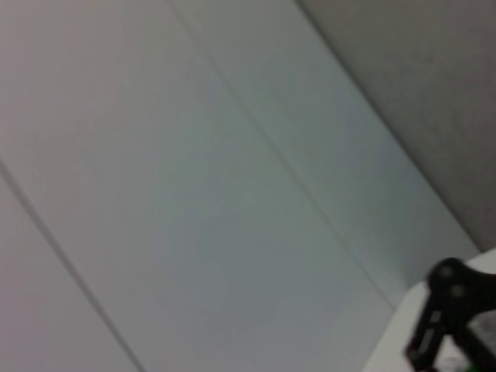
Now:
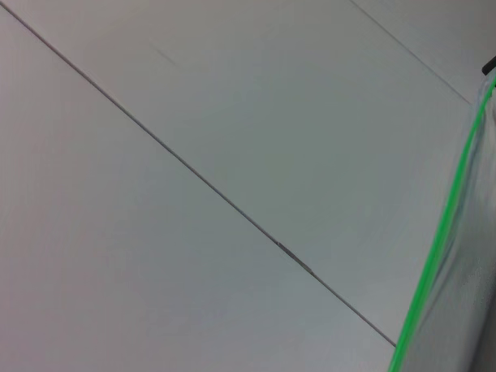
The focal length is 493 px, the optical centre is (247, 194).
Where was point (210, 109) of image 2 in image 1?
[122, 228]
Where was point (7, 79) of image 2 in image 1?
out of view
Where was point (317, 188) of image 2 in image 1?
[213, 333]
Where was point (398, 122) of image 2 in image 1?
[303, 279]
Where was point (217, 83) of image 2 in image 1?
[136, 203]
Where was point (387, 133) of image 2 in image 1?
[291, 288]
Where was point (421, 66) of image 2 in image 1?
[331, 230]
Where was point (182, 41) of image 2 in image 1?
[110, 154]
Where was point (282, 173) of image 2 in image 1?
[180, 311]
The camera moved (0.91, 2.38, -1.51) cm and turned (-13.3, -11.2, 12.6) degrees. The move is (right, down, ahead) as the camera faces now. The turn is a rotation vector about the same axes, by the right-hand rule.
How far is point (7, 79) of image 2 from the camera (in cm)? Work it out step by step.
Same point in image 1: out of view, so can't triangulate
Estimated depth ≈ 45.4 cm
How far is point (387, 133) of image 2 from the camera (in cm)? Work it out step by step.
Same point in image 1: (291, 288)
Lens distortion: small
Corrected for the turn = (291, 288) rotated by (13.3, 11.2, -12.6) degrees = (397, 151)
Shift in y = 151 - 133 = 18 px
Pixels from centre = 151 - 194 = -43 px
Depth = (focal length × move down - pixels from centre × move ahead) / shift = (493 × 2.38 - (-43) × (-1.51)) / 18 = (1173.34 - 64.93) / 18 = 1108.41 / 18 = 61.6 cm
